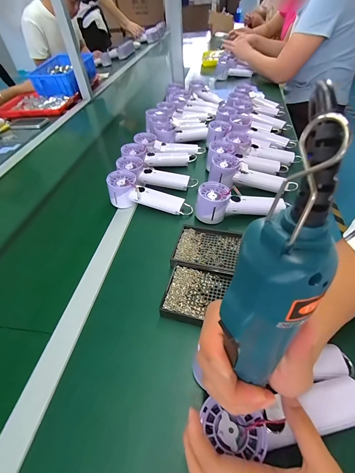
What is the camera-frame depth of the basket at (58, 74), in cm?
112.6
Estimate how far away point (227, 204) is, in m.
0.457
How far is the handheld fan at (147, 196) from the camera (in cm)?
54.0
